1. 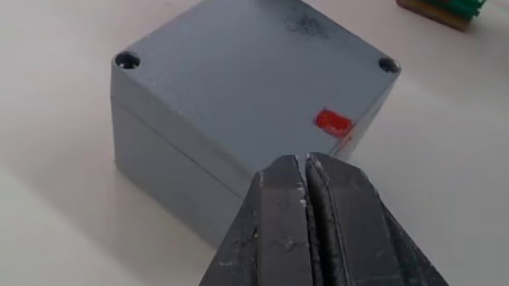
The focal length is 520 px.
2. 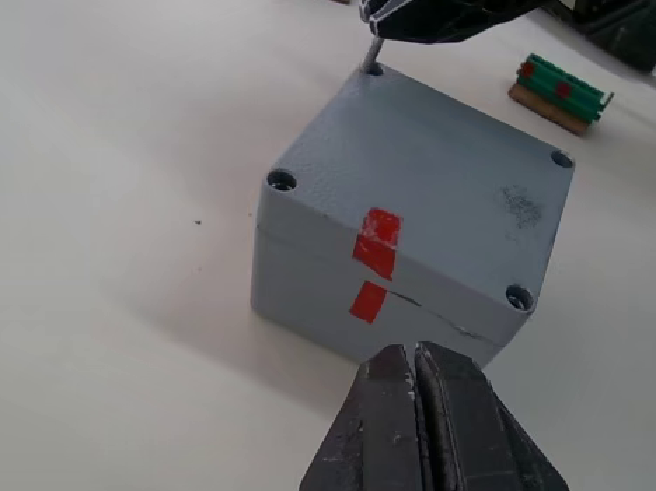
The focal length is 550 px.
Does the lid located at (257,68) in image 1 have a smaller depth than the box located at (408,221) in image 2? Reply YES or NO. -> NO
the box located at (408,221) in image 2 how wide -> 7.7 cm
